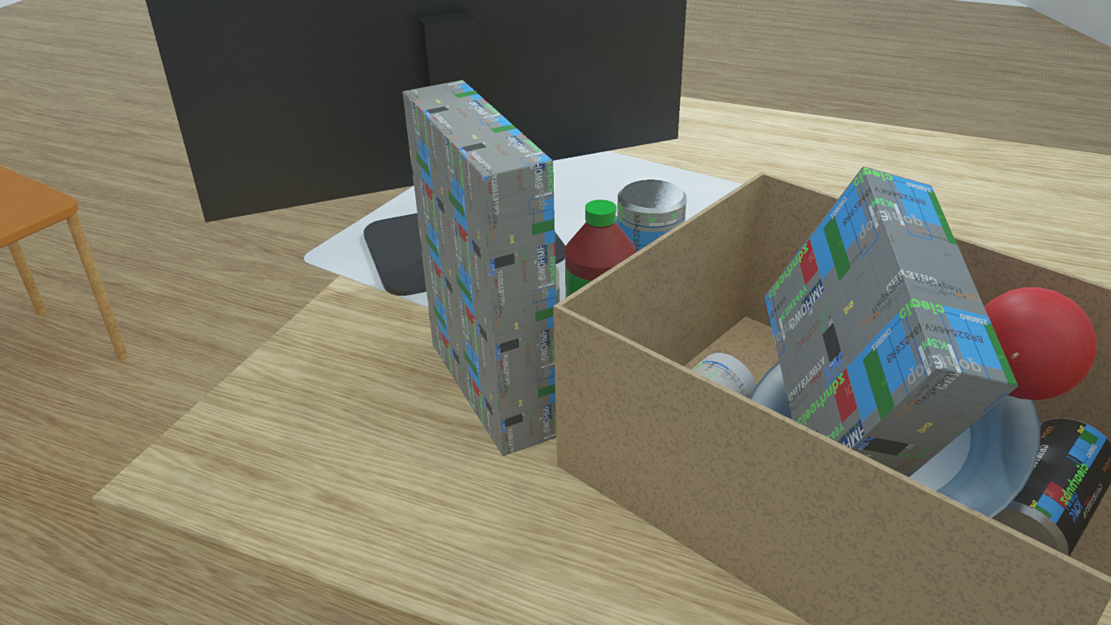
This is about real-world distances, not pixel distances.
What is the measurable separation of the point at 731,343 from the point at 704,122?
0.56m

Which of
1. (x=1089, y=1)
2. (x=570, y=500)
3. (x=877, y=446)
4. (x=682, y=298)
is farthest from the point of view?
(x=1089, y=1)

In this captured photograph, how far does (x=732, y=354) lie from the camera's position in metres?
0.93

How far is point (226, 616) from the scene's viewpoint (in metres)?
1.75

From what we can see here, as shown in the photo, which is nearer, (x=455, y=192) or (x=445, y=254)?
(x=455, y=192)

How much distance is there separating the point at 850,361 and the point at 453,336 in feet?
1.21

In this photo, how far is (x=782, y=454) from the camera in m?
0.61

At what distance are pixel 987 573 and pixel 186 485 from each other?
0.63m

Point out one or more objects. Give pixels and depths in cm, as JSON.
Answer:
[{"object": "can", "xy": [1062, 485], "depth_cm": 67.6}, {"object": "box", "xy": [886, 327], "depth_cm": 62.9}]

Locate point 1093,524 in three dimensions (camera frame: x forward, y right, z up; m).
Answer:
(0.736, 0.430, -0.170)

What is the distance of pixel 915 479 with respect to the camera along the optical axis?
27.54 inches

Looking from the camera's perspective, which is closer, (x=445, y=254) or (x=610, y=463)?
(x=610, y=463)

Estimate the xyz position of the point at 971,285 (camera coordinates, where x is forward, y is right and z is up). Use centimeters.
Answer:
(64.2, 29.0, 1.9)

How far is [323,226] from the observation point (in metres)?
2.98

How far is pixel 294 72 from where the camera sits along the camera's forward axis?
3.056 feet

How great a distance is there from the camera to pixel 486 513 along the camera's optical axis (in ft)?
2.50

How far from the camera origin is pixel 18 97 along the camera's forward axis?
394.3 centimetres

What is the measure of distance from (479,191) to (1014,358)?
0.40m
